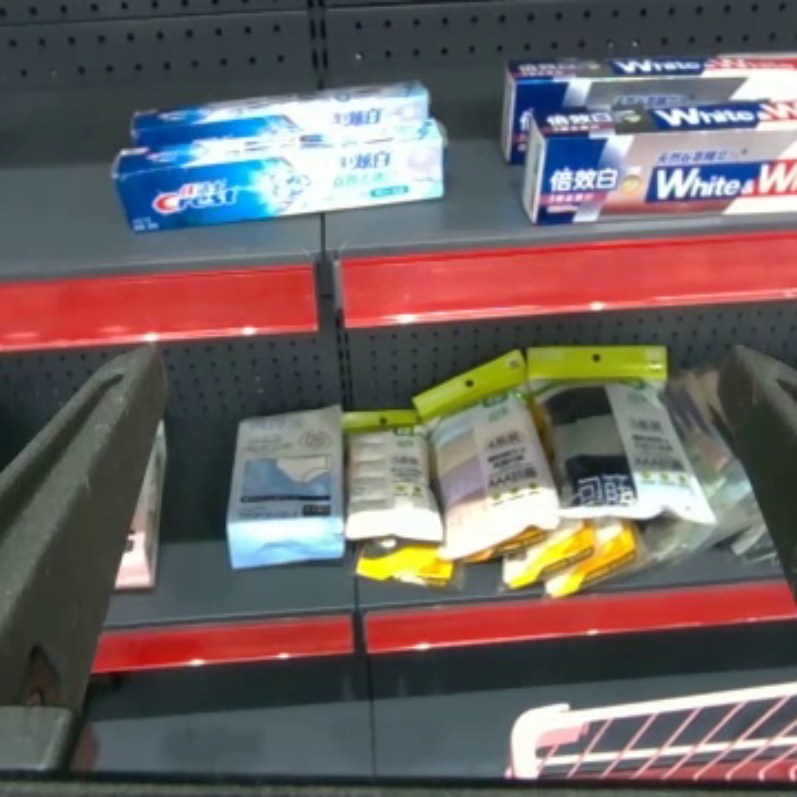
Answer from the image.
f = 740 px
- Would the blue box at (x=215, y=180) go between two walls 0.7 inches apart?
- No.
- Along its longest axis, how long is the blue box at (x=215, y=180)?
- 7.6 inches.
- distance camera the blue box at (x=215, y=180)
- 17.2 inches.
